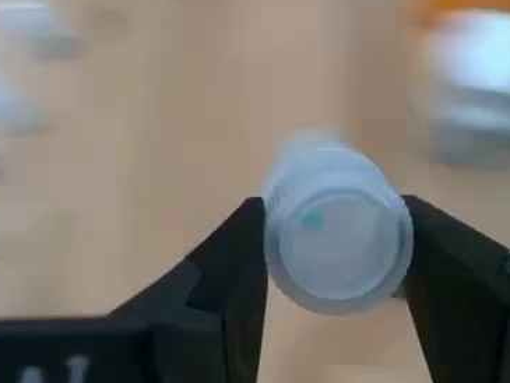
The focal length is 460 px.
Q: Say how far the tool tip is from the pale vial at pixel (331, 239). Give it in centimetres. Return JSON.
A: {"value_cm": 1.4}
